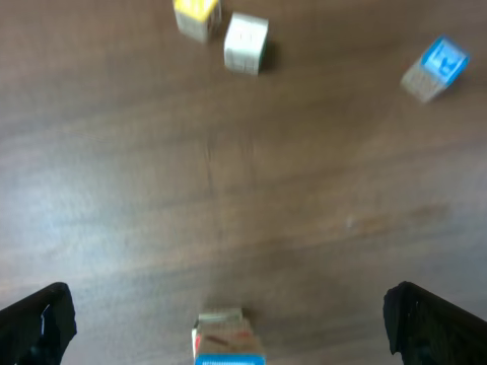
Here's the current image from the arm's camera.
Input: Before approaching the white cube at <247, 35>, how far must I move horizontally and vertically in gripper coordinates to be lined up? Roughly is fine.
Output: 0.01 meters right / 0.06 meters up
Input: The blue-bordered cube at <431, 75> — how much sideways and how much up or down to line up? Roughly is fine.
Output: 0.16 meters right / 0.03 meters up
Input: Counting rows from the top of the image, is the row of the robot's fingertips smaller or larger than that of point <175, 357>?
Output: smaller
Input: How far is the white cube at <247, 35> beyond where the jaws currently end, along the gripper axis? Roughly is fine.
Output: 0.22 meters
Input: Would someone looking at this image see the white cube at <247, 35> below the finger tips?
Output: no
